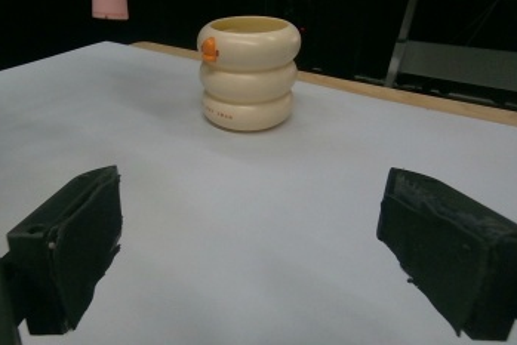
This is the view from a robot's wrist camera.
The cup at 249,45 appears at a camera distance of 28.6 centimeters.
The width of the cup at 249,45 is 9.7 centimeters.
